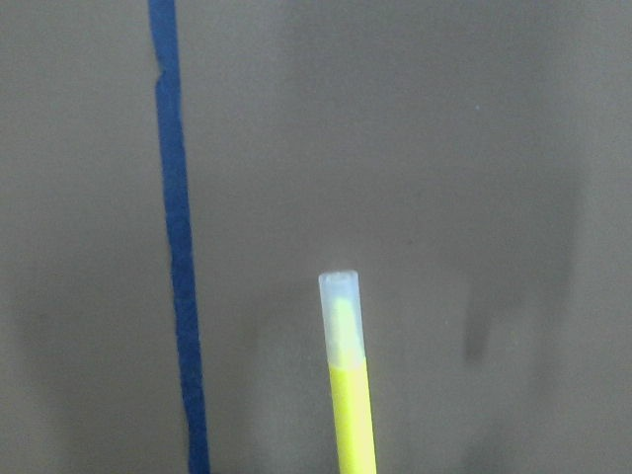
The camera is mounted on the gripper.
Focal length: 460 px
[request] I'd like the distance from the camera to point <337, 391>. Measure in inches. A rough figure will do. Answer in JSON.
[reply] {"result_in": 7}
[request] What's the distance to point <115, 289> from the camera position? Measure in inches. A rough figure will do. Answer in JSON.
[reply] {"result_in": 8}
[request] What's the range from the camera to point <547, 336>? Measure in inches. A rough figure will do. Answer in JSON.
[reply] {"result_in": 7}
